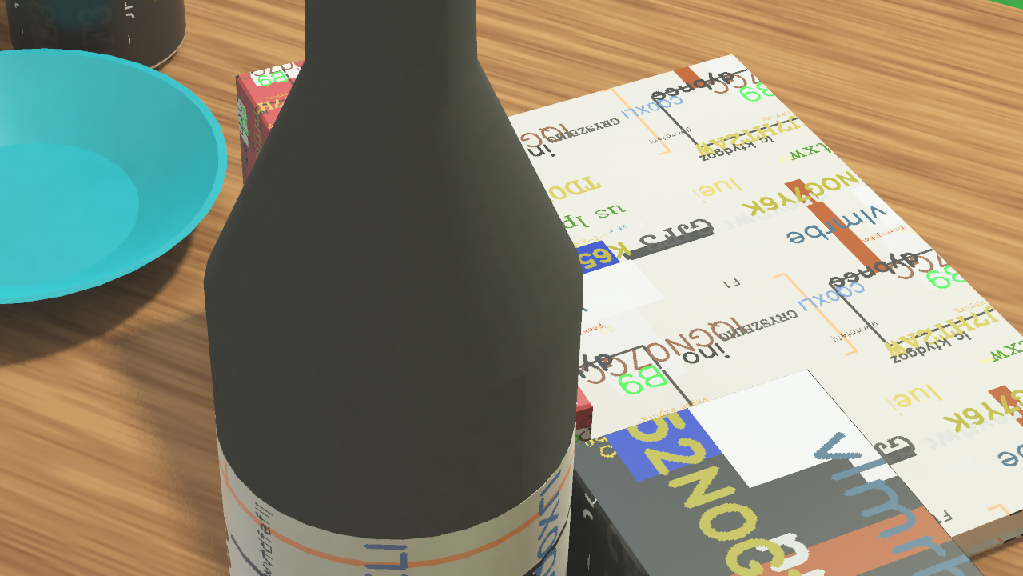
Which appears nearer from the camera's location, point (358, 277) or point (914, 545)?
point (358, 277)

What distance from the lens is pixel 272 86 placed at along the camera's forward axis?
0.644 metres

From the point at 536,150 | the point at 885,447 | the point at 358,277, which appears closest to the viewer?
the point at 358,277

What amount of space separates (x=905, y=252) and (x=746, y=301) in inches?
2.43

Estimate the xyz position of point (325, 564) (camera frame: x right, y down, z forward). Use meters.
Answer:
(-0.037, 0.056, 0.429)

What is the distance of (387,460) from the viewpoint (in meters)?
0.407

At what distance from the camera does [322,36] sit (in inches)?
14.87

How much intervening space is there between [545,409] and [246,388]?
0.192 ft

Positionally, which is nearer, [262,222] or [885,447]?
[262,222]

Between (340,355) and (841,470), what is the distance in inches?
5.43

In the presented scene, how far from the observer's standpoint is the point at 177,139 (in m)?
0.746

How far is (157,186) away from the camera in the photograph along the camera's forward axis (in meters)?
0.738

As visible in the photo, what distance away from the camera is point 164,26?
794 mm

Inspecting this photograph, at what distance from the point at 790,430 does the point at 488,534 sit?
0.093 metres

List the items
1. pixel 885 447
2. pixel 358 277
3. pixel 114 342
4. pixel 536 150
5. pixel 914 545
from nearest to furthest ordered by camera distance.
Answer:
pixel 358 277 < pixel 914 545 < pixel 885 447 < pixel 114 342 < pixel 536 150

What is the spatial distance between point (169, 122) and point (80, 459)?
152 mm

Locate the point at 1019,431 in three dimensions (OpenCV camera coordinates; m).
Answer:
(0.154, 0.044, 0.648)

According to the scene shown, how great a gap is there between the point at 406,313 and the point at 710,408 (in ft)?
0.402

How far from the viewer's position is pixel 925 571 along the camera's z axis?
457 mm

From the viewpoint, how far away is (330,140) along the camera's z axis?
0.386 m

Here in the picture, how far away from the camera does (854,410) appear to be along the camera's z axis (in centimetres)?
65.3

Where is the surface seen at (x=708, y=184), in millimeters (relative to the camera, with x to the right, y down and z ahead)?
(68, -36, 738)
